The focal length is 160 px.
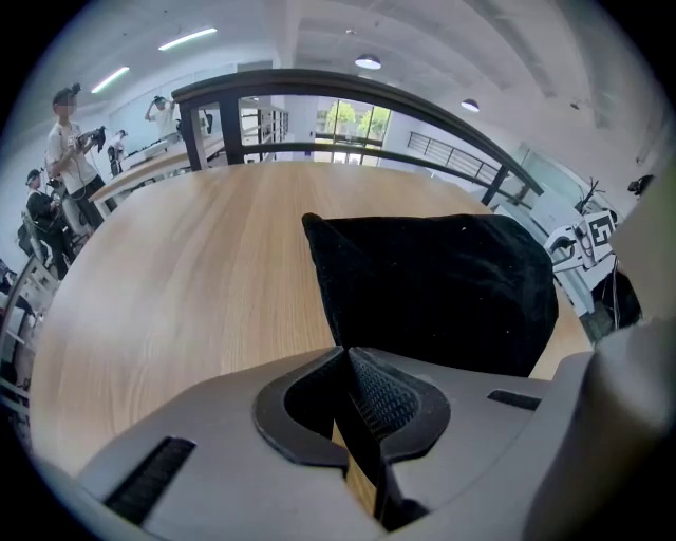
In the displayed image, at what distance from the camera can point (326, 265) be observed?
0.468ft

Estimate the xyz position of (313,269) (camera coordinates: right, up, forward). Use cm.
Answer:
(-2.8, -0.1, 15.7)

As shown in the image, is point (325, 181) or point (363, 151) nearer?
point (325, 181)

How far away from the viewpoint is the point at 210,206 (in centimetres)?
20.4

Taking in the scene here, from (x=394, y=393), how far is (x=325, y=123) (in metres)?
6.28

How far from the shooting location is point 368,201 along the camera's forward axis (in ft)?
0.88

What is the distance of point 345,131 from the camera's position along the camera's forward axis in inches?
172.82

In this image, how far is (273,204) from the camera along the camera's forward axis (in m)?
0.22

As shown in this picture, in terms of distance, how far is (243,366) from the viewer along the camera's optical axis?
9.3 cm

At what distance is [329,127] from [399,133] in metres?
2.53

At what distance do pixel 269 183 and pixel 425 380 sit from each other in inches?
13.72

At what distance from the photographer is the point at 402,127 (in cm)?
437.9

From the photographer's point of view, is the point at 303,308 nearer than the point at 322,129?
Yes

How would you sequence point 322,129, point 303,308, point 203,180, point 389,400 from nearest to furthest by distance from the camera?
point 389,400, point 303,308, point 203,180, point 322,129

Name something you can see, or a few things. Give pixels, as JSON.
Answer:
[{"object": "dark railing", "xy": [349, 90]}]

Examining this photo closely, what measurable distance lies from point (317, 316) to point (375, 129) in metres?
6.54

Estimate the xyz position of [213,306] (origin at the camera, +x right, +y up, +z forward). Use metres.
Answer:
(-0.110, -0.033, 0.115)

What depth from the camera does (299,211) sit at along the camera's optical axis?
0.22 m
